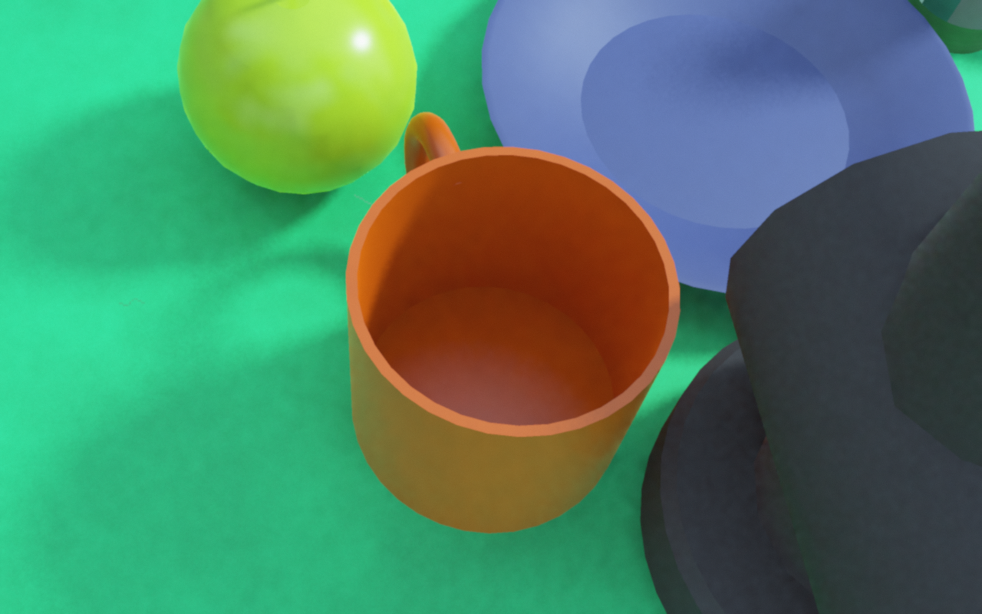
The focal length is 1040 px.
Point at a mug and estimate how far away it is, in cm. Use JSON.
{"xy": [502, 329], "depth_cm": 36.3}
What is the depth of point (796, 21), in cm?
44.6
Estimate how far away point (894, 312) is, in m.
0.227
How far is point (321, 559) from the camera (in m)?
0.321
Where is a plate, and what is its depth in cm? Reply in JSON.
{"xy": [717, 101], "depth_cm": 42.5}
